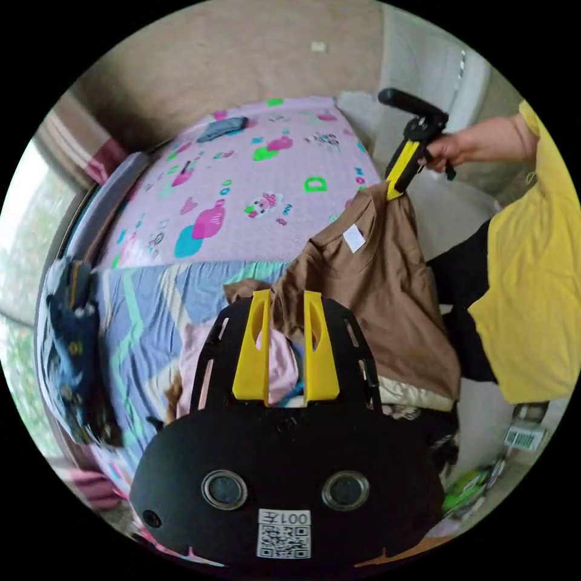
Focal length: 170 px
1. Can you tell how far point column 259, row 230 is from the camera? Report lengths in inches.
~20.2 inches
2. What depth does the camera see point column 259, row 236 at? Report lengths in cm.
~50.6 centimeters
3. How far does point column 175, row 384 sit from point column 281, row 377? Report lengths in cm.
~30.4 centimeters
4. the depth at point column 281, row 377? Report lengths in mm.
~314 millimeters
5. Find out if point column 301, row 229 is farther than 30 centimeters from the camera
yes
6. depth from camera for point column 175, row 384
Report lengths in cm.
~35.0 centimeters
